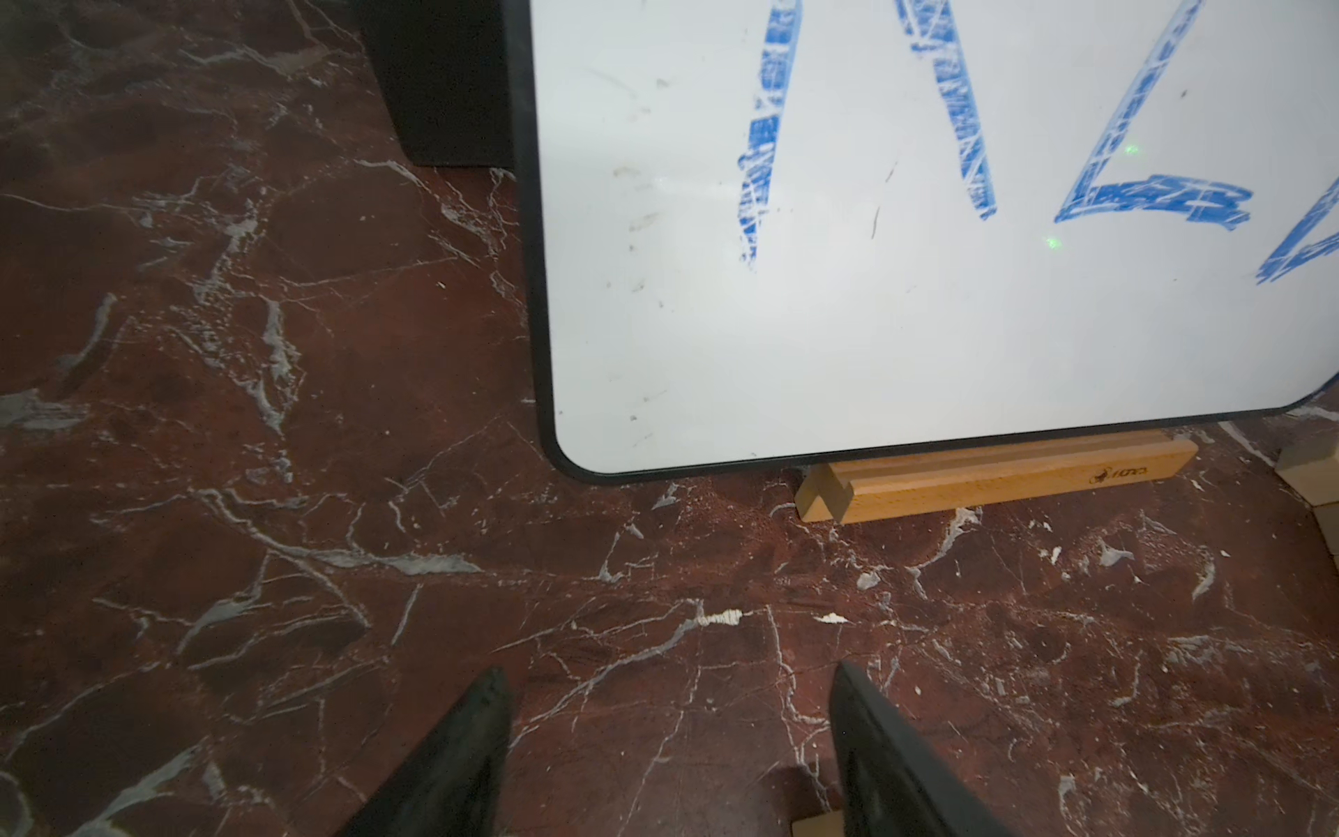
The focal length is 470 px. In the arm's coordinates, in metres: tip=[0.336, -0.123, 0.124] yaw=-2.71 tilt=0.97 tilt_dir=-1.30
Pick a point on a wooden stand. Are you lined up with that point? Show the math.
Wooden stand: pixel (872, 489)
Spot straight below the gripper: (607, 680)
Offset right in the picture ~ 0.092 m
Offset up in the picture ~ 0.060 m
Picture right, in the arm's axes = (cos(yaw), sin(yaw)) = (cos(-2.71), sin(-2.71)) = (-0.908, -0.418)
Picture up, in the arm's axes = (-sin(yaw), cos(yaw)) = (0.418, -0.908)
Move = offset right * picture right + offset up * picture up = 0.092 * (-0.908, -0.418) + 0.060 * (0.418, -0.908) = (-0.058, -0.093) m
Goal = tip + move = (0.336, -0.123) + (-0.058, -0.093) = (0.278, -0.216) m
Length of the move = sqrt((-0.058)**2 + (-0.093)**2) = 0.110 m
Lined up (within 0.02 m)? 0.110 >= 0.02, so no
